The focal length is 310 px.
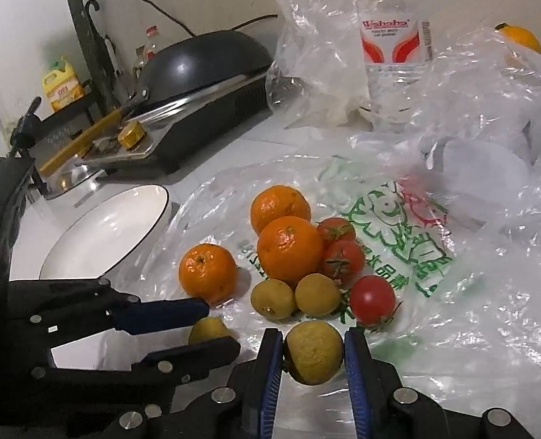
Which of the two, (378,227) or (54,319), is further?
(378,227)

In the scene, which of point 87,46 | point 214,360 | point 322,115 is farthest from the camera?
point 87,46

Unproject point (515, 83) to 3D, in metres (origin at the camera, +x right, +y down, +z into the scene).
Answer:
(0.143, -0.090, 0.132)

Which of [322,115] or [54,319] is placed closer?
[54,319]

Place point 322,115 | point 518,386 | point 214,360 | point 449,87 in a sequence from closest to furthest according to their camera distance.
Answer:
1. point 518,386
2. point 214,360
3. point 449,87
4. point 322,115

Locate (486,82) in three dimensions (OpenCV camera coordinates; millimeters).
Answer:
(137, -97, 155)

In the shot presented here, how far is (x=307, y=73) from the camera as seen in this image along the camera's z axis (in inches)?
12.96

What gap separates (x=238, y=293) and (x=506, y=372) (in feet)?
0.569

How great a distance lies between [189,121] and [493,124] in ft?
1.246

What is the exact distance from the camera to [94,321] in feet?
0.487

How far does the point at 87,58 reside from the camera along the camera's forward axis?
95.7 centimetres

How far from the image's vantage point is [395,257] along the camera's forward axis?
0.640 ft

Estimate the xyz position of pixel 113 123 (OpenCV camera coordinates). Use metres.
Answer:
(-0.296, -0.183, 0.509)

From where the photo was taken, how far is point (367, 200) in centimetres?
23.1

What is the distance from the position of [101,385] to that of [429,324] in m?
0.159

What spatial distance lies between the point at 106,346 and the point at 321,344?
7.38 inches

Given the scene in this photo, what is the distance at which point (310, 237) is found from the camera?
186 millimetres

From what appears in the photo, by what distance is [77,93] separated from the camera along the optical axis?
37.66 inches

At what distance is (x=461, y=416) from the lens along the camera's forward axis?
59 millimetres

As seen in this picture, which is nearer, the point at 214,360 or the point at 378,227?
the point at 214,360

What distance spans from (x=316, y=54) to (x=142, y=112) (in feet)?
1.179

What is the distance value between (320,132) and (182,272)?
30.0 centimetres

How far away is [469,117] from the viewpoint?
0.169 metres
